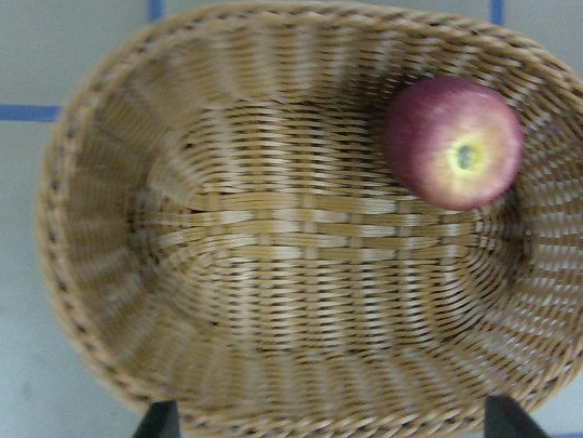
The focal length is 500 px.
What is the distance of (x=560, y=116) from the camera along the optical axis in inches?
12.51

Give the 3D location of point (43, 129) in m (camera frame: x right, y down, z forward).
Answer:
(-0.156, -0.057, 0.318)

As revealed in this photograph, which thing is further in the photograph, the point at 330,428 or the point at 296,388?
the point at 296,388

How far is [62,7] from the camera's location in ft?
1.040

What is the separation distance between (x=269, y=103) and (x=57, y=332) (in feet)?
0.669

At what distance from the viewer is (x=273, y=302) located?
338 millimetres

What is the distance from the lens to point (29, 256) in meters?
0.320

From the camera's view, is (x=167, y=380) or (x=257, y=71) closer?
(x=167, y=380)

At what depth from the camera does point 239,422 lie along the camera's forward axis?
0.278 metres

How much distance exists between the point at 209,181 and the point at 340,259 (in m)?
0.102

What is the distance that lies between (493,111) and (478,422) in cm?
18.0

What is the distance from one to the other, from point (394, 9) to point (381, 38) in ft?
0.055

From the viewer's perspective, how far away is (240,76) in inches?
12.25

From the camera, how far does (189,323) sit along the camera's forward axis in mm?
333

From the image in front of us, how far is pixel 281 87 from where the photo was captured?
0.325 meters

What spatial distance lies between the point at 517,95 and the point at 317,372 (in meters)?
0.220

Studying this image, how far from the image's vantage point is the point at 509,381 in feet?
1.033

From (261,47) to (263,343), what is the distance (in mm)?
189

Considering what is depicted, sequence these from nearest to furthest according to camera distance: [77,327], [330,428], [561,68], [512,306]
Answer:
[77,327] < [330,428] < [561,68] < [512,306]

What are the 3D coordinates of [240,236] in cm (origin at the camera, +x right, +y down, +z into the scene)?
(-3.4, 1.2, 33.4)

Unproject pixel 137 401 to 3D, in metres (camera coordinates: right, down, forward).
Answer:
(-0.083, 0.098, 0.268)

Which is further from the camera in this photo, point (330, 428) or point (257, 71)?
point (257, 71)

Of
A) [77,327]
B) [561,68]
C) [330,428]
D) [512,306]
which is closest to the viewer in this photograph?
[77,327]
